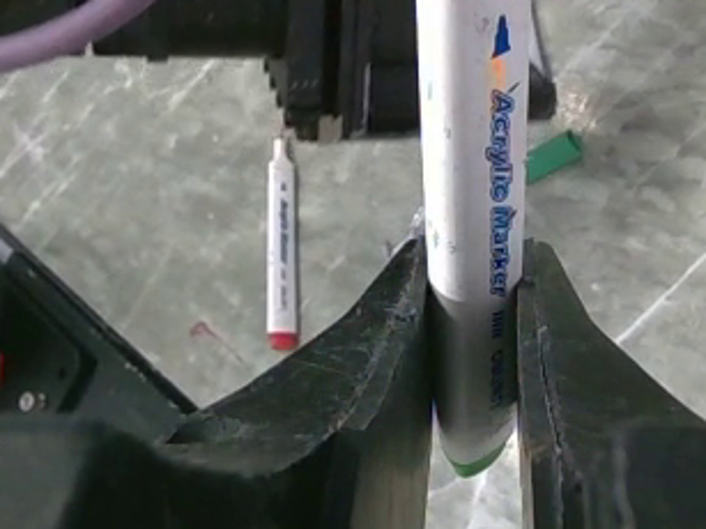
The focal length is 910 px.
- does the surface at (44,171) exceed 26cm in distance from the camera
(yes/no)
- Yes.
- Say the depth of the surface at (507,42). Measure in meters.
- 0.096m.
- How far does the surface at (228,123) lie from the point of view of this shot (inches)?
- 20.0in.
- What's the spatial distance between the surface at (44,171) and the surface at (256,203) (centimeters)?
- 18.9cm.
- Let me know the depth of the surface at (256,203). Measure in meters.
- 0.482m.
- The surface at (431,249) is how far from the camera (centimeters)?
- 11.7cm.
